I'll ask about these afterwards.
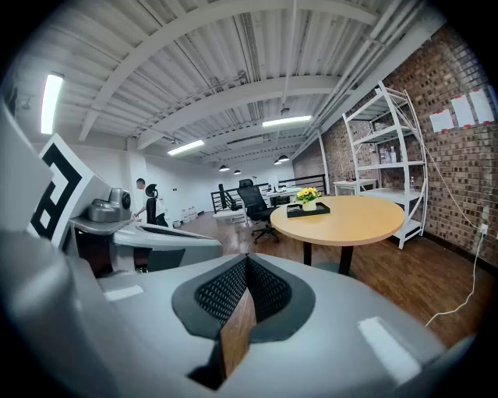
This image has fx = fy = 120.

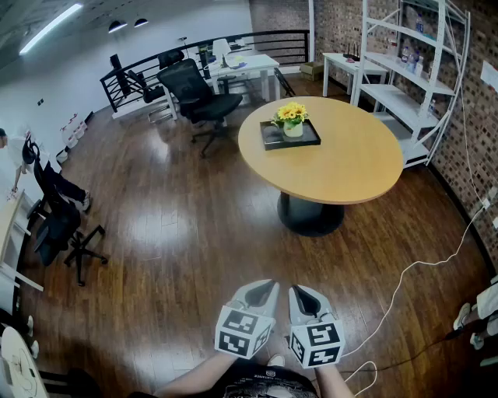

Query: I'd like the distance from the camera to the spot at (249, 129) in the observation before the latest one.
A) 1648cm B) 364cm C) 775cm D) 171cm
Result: B
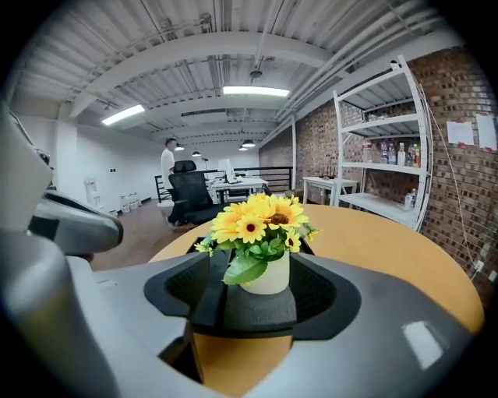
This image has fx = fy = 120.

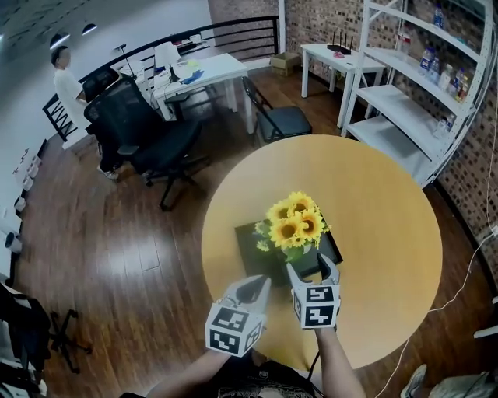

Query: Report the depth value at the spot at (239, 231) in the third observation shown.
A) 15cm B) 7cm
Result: A
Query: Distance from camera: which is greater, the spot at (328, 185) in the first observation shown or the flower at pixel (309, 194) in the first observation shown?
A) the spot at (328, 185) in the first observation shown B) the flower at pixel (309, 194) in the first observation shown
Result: A
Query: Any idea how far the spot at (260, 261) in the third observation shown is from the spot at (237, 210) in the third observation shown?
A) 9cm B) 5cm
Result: A
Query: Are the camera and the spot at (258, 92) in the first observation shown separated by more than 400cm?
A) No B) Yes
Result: A
